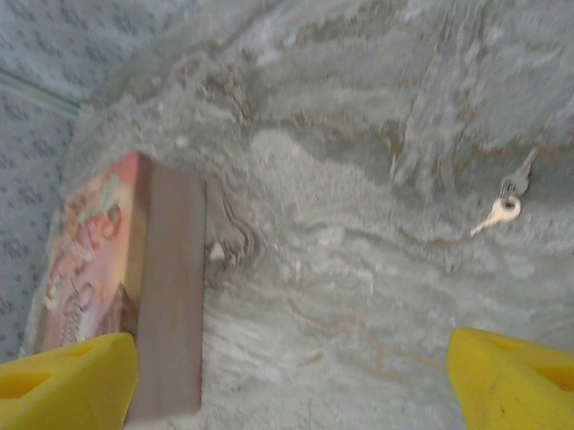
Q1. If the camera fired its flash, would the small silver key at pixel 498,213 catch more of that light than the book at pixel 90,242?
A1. yes

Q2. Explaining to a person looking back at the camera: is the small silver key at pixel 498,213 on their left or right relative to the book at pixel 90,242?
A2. left

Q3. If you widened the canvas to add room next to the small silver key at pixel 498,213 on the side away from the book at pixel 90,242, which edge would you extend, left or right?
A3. right

